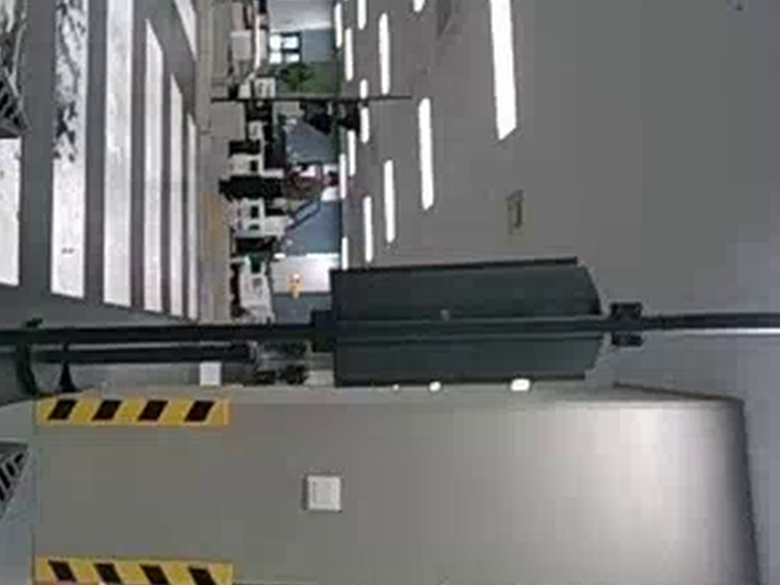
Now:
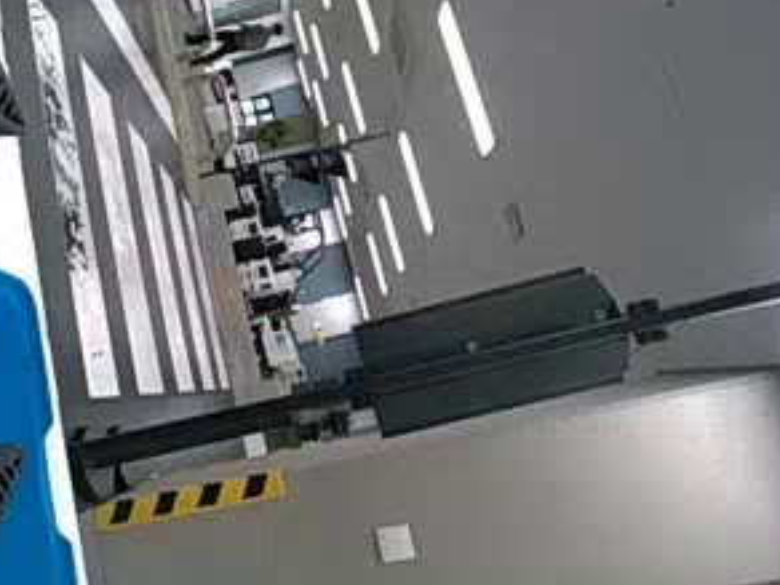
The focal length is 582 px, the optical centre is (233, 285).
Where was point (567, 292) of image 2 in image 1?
[555, 279]
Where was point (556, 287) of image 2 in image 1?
[546, 272]
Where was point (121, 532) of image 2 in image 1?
[58, 429]
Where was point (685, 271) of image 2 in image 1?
[671, 290]
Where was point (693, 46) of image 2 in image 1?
[749, 58]
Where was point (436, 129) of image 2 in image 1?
[460, 102]
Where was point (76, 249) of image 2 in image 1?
[65, 138]
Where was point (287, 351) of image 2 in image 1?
[261, 295]
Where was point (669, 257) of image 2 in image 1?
[659, 274]
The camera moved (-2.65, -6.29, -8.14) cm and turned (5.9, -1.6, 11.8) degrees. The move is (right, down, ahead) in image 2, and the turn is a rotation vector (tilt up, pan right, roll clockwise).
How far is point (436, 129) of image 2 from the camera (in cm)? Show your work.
Match in image 1: (460, 102)
Lens distortion: small
Without the rotation = (460, 102) rotated by (-5.9, 1.6, -11.8) degrees = (436, 121)
Disparity in y = 121 − 129 = -8 px, too small to triangulate
Depth by eye ≈ 568.9 cm
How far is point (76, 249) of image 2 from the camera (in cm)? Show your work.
Match in image 1: (65, 138)
Lens distortion: small
Without the rotation = (65, 138) rotated by (-5.9, 1.6, -11.8) degrees = (65, 235)
Disparity in y = 235 − 249 = -14 px
Pixels from centre = 235 − 285 = -50 px
Depth = (focal length × move down − pixels from centre × move ahead) / disparity = (582 × (-6.29) − (-50) × (-8.14)) / (-14) = (-3660.78 − 407) / (-14) = -4067.78 / (-14) = 290.6 cm
